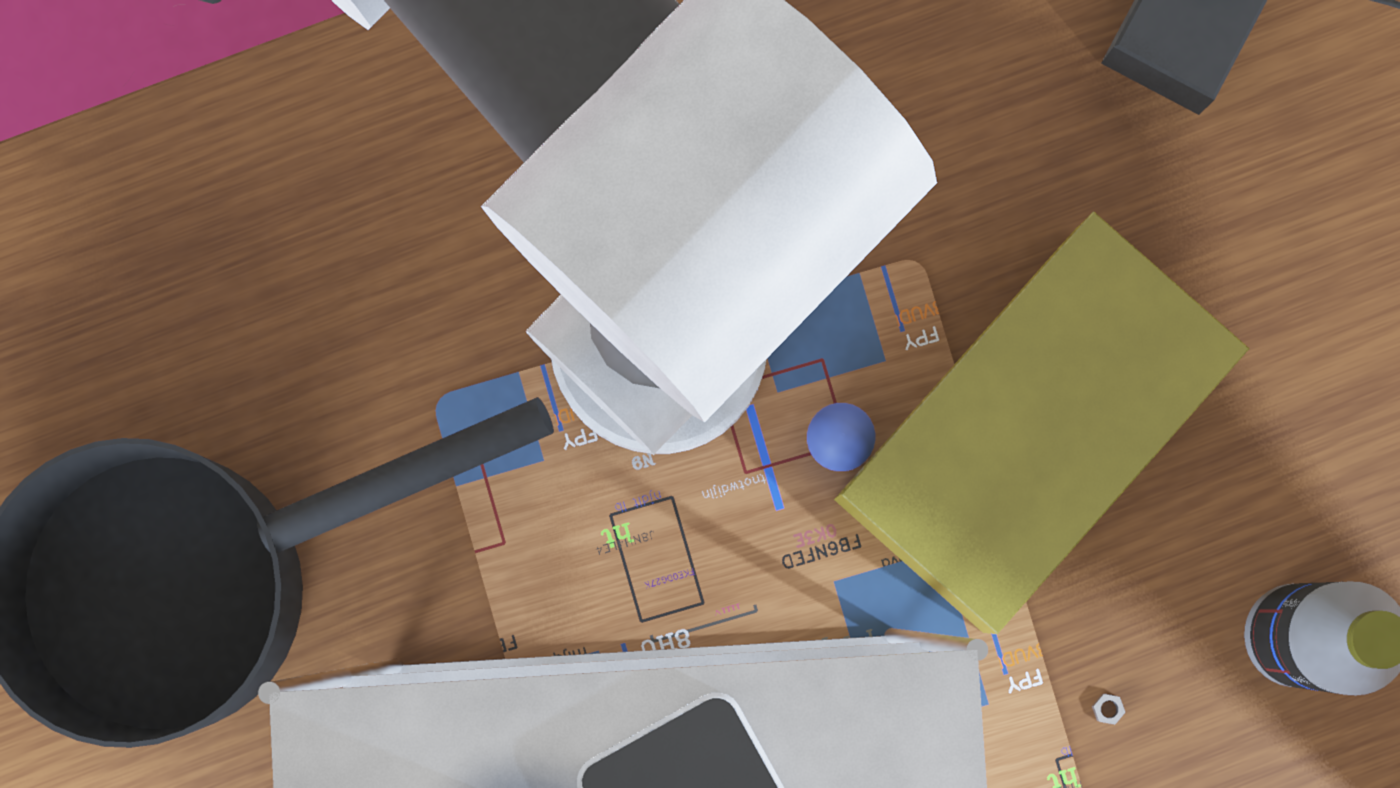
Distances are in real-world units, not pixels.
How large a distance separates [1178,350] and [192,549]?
0.582 m

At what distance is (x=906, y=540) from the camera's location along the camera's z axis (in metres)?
1.413

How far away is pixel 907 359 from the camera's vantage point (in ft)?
4.902

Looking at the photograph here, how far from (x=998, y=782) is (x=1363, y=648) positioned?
261mm

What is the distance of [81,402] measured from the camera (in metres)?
1.492

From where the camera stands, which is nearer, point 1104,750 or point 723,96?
point 723,96

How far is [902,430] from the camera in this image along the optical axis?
4.654ft

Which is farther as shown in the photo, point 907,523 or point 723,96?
point 907,523

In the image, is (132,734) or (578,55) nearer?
(578,55)

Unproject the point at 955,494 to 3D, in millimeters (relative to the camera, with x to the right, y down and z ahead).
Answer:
(143, 56, 1416)

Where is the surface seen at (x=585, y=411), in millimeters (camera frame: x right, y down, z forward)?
(-66, 10, 1456)

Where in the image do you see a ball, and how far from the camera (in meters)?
[841, 437], 1.450 meters

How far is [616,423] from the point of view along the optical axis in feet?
4.775

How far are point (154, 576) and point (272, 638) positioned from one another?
12.9 cm

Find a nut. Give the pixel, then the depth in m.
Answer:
(1118, 709), 1.471 m

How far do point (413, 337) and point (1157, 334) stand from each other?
1.423 ft

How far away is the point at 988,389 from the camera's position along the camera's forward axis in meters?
1.421

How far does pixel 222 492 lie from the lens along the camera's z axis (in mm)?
1484

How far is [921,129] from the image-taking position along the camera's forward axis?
4.945ft
